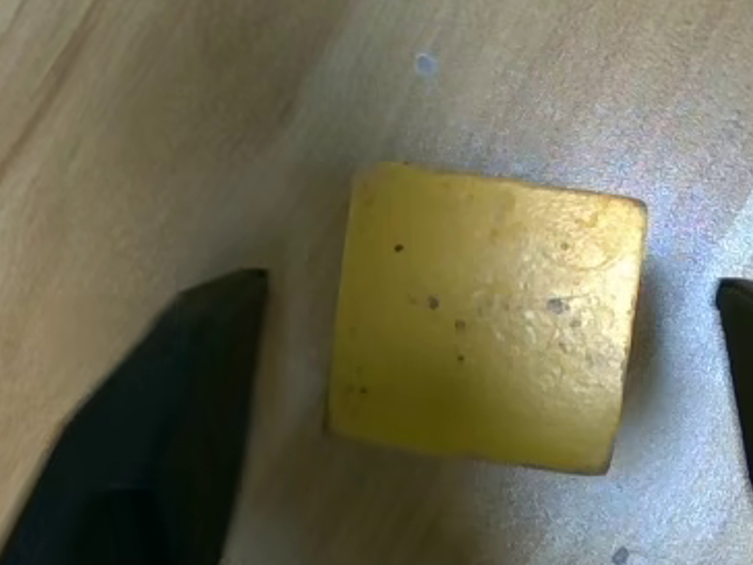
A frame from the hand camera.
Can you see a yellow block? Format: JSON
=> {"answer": true}
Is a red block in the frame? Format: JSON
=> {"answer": false}
